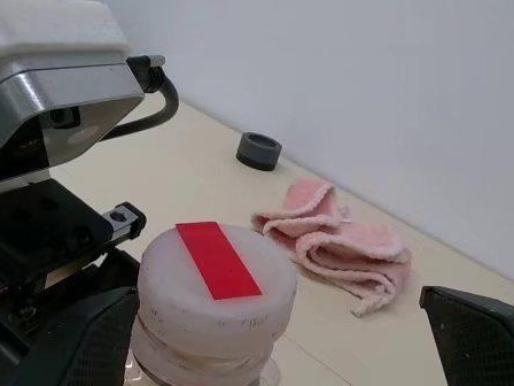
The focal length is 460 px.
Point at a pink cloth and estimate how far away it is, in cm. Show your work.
Location: (364, 259)
Edges: (286, 196), (396, 292)
Size in the image = √((396 - 286)² + (292 - 196)²) = 146 px
Real size ≈ 16.3 cm
Depth = focal length · real size / size in the image = 460 · 16.3 / 146 = 51.4 cm
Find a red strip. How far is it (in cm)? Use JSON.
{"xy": [226, 276], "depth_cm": 10.9}
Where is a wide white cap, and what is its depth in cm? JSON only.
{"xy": [203, 345], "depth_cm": 10.3}
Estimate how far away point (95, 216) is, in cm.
15.7
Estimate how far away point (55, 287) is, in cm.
15.2
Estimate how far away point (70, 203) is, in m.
0.155
